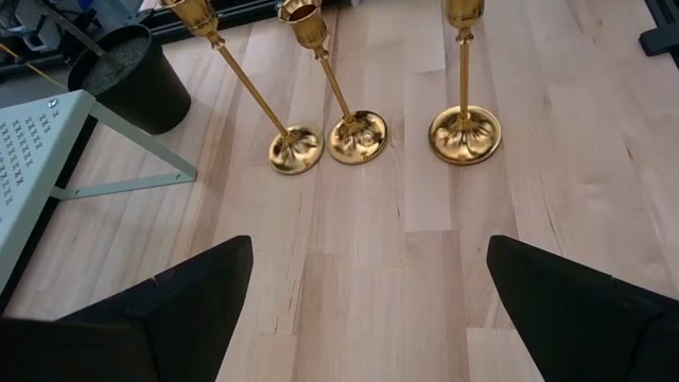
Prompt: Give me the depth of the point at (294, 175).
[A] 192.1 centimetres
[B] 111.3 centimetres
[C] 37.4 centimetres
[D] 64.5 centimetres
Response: C

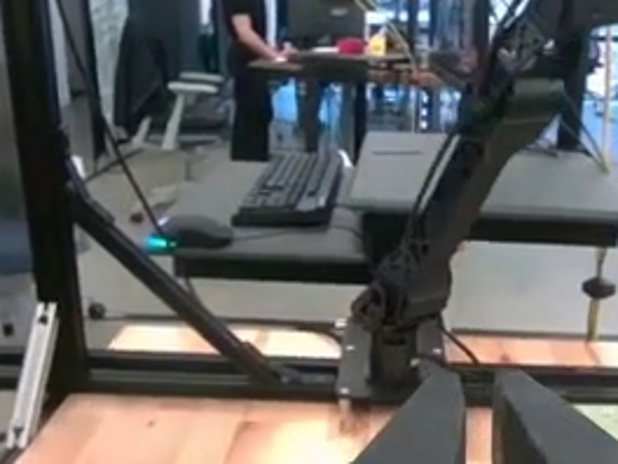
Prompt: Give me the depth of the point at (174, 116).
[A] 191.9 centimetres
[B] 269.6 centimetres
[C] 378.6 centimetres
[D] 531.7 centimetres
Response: C

